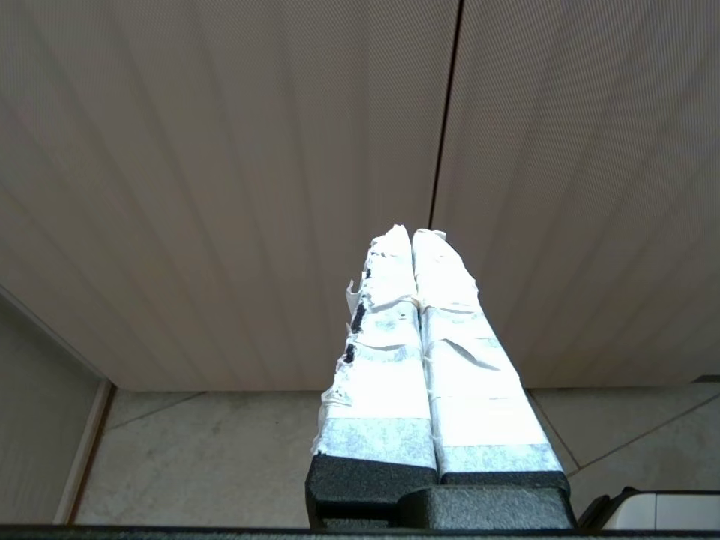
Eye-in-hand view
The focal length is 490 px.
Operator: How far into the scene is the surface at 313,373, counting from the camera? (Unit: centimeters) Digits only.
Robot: 67.0
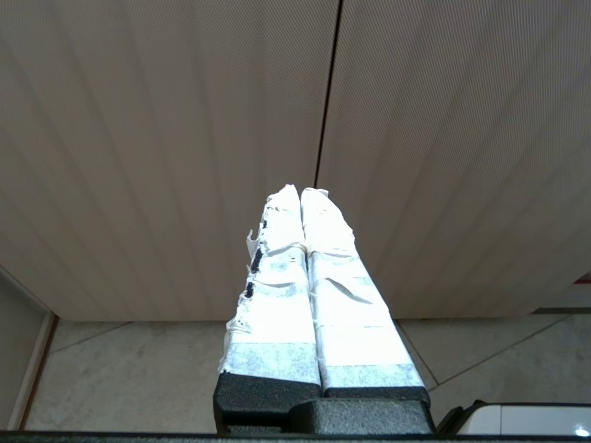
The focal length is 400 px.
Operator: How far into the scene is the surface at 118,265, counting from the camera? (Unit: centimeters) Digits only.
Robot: 53.3
